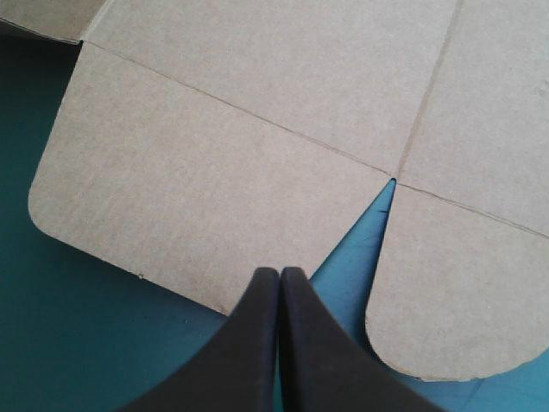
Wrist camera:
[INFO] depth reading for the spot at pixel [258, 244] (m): 0.206
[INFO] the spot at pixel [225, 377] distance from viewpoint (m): 0.069
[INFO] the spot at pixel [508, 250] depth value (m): 0.209
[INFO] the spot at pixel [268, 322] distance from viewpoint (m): 0.090
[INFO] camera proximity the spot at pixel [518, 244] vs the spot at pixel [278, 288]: spot at pixel [278, 288]
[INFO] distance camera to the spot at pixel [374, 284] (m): 0.205
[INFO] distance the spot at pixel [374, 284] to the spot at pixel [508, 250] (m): 0.068
